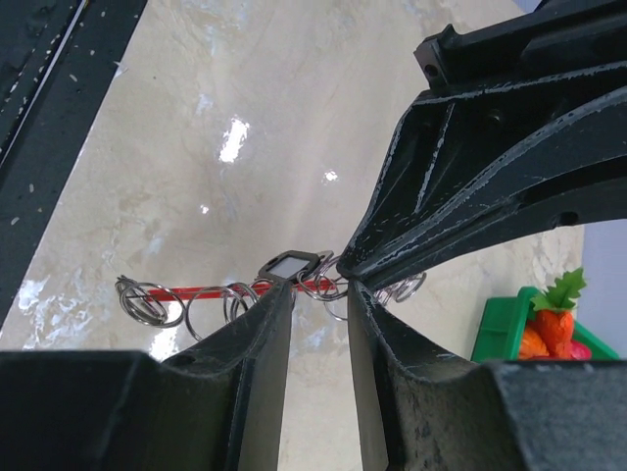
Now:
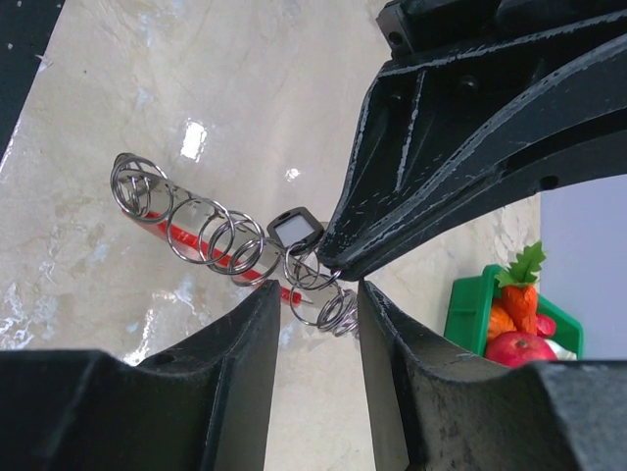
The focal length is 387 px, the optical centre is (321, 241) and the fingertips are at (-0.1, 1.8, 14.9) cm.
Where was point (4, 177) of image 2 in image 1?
[79, 171]
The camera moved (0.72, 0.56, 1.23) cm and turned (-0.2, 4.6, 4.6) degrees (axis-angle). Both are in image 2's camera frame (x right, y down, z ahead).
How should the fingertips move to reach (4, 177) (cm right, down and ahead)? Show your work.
Match in image 1: (79, 171)
Lens distortion: small
Without the rotation = (79, 171) rotated by (0.2, -4.6, -4.6) degrees = (28, 188)
Parallax in x = 28 − 4 = 24 px
Pixels from centre = 28 − 321 = -293 px
Depth = (focal length × move right − pixels from centre × move ahead) / parallax = (387 × 0.72 − (-293) × 1.23) / 24 = (278.64 − (-360.39)) / 24 = 639.03 / 24 = 26.6 cm
Right of the camera ≈ -22.1 cm
Down from the camera ≈ -4.5 cm
Offset = (right, down, depth) − fingertips = (-22.1, -4.5, 26.6) − (-0.1, 1.8, 14.9) = (-22.0, -6.3, 11.7) cm
If I closed now, would that point be between the fingertips? no
